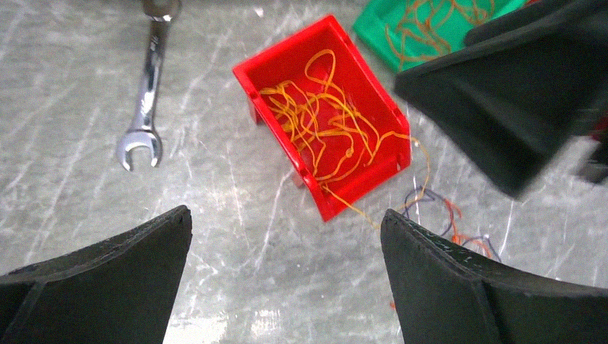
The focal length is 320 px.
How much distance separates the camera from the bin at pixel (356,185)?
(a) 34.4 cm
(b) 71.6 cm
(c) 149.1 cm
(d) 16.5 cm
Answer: a
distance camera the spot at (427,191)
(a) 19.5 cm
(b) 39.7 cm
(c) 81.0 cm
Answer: b
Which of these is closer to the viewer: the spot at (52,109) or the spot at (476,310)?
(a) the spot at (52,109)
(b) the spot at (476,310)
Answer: b
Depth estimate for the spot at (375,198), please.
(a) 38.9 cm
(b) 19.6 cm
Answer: a
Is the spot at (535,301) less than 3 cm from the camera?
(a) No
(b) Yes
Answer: a
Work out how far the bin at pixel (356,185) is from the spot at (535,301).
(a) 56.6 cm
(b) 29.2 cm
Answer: b
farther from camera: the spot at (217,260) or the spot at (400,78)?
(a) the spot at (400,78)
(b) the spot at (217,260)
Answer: b
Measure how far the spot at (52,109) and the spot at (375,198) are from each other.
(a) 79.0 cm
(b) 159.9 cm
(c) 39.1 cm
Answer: c
